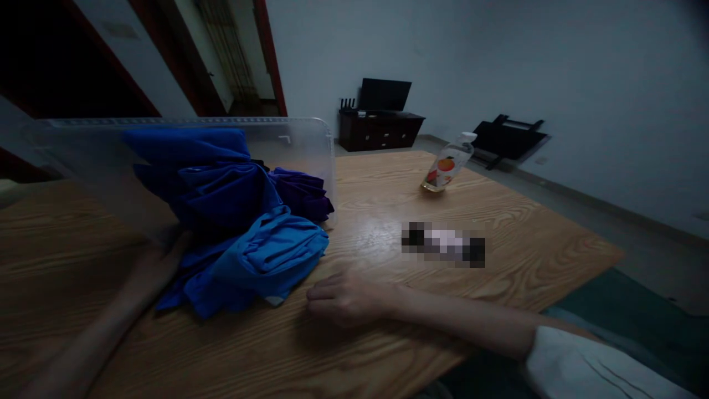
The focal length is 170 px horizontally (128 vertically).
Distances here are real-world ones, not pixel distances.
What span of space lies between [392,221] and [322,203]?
20.5 centimetres

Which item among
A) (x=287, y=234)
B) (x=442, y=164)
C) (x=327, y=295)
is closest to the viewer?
(x=327, y=295)

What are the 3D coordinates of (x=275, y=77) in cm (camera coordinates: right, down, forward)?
(-84.7, -180.1, 191.7)

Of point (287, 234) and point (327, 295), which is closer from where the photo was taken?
point (327, 295)

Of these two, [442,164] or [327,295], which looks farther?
[442,164]

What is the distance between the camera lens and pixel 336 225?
1.383 feet

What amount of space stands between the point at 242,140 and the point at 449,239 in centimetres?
46.7

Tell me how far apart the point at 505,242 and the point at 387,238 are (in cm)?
28.9

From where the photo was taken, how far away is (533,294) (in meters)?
0.322

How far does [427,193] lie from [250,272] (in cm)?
53.9

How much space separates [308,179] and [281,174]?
2.21 inches

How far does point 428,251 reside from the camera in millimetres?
378

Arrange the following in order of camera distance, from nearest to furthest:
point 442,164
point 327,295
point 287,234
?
point 327,295
point 287,234
point 442,164

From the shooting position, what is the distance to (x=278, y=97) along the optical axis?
2043mm

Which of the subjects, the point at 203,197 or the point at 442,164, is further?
the point at 442,164

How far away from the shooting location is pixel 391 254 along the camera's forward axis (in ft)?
1.203

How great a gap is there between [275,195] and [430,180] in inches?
18.99

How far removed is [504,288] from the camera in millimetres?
323

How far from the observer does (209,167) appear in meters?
0.254

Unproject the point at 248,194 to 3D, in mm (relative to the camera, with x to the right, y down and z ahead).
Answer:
(-176, -7, 294)

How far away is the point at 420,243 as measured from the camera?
0.380m

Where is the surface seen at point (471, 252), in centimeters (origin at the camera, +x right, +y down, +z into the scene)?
(25.7, 15.3, 36.1)

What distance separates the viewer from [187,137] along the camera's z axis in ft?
0.778
